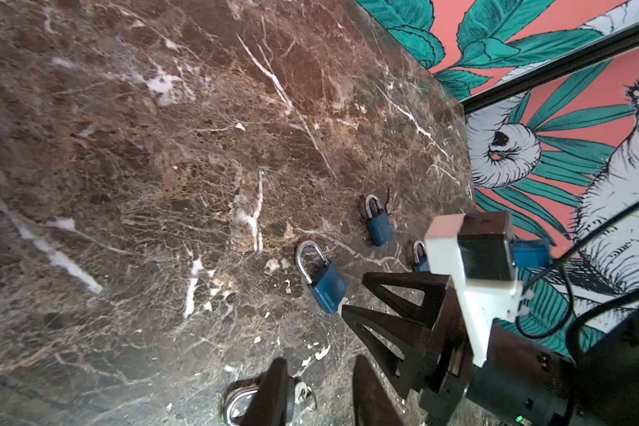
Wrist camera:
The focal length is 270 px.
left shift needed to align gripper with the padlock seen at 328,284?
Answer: No
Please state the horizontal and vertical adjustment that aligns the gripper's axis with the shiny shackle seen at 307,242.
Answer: Left 0.007 m; down 0.057 m
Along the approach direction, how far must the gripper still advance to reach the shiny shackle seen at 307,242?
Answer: 0.173 m
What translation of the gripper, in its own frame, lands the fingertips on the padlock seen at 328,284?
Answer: Right 0.015 m; down 0.092 m; forward 0.154 m
